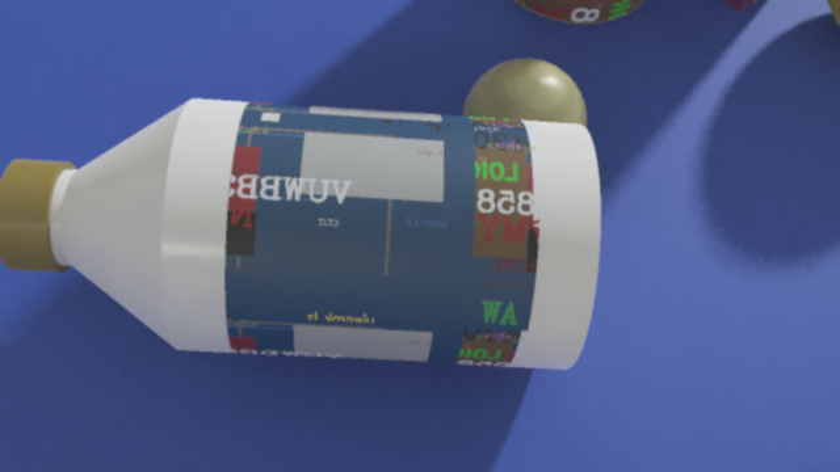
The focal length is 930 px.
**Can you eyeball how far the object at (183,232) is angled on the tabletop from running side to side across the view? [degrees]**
1

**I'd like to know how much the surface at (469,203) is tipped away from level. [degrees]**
16

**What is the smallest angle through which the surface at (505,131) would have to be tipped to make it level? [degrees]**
27

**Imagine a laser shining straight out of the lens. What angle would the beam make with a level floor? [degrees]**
58

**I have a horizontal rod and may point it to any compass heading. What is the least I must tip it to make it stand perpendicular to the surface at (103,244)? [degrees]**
33

